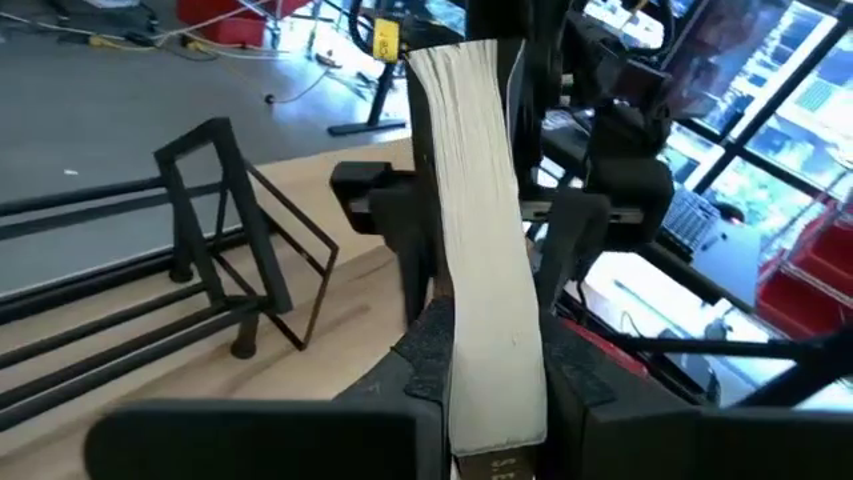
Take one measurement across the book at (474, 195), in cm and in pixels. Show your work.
True size ≈ 9.2 cm
Endpoints: (464, 42), (491, 451)
Apparent size = √((491 − 464)² + (451 − 42)²) = 410 px
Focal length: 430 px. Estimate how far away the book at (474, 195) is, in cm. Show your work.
Depth = focal length × true size ÷ apparent size = 430 × 9.2 ÷ 410 = 9.6 cm
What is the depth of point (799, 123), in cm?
241.5
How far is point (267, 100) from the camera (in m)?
3.113
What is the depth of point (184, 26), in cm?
325.0
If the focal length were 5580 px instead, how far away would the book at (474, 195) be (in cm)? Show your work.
Depth = focal length × true size ÷ apparent size = 5580 × 9.2 ÷ 410 = 125.2 cm
